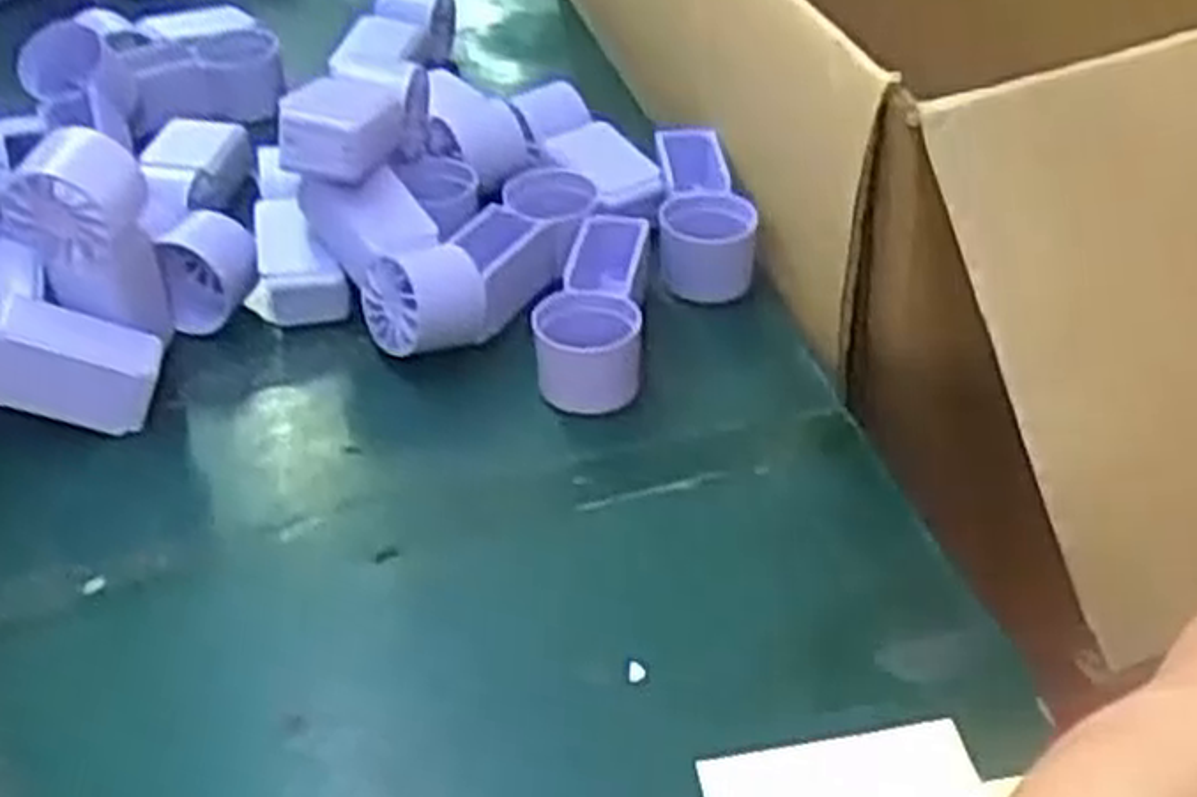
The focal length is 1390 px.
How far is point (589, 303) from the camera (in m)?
0.534
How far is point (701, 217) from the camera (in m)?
0.588
